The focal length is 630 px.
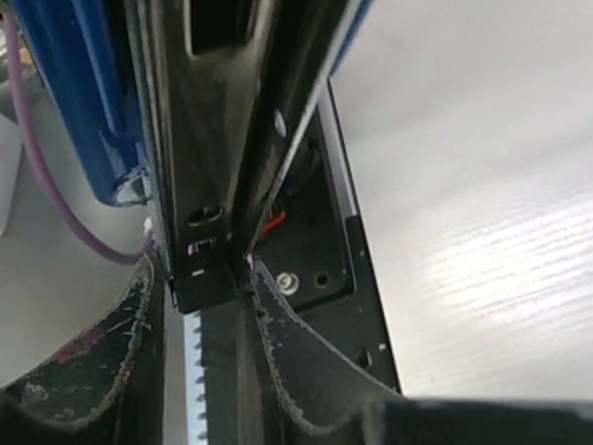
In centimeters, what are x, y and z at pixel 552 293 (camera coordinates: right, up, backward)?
(11.9, -3.3, -31.2)

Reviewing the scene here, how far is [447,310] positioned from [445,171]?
0.082 m

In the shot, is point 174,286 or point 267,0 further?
point 174,286

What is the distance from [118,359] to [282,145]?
0.038m

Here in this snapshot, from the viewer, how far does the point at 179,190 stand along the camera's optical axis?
3.89 inches

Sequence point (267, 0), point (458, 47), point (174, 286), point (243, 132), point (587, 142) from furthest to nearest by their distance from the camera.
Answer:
point (458, 47) > point (587, 142) > point (174, 286) > point (243, 132) > point (267, 0)

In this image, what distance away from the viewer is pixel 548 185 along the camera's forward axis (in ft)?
1.096

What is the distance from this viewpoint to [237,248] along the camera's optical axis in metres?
0.129

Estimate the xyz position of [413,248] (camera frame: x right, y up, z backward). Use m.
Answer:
(0.063, -0.014, -0.356)

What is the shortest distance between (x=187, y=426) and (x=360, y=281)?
134mm

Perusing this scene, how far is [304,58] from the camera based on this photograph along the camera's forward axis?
76 mm

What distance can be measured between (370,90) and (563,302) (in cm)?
18.2

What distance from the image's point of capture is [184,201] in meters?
0.103

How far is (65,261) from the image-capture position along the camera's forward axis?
49.7cm

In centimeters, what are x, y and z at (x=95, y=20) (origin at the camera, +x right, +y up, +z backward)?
(-2.2, 2.2, -6.6)

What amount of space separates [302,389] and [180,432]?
32.3cm

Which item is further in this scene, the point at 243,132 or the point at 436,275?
the point at 436,275

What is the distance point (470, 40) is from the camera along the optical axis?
39.7cm

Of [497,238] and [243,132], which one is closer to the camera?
[243,132]

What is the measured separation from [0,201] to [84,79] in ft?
1.754

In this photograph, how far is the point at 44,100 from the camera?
0.623 meters

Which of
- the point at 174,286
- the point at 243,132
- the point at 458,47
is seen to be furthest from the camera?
the point at 458,47

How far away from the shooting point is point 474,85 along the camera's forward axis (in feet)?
1.249
